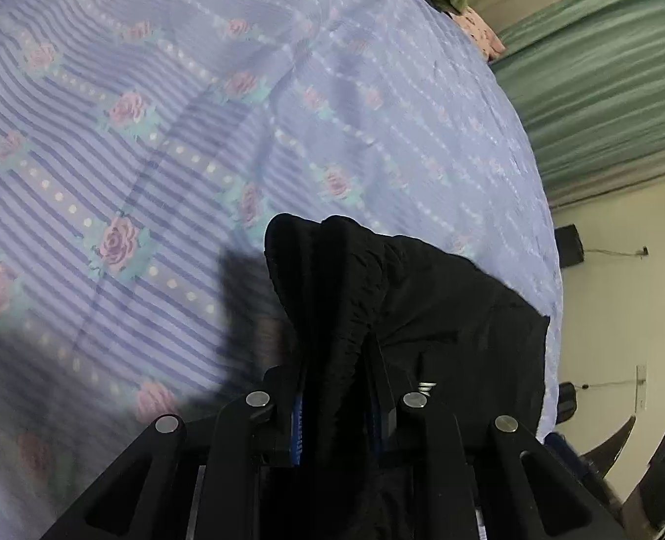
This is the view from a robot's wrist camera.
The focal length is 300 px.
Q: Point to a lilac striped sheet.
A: (153, 140)
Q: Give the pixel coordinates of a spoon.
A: Not in frame.
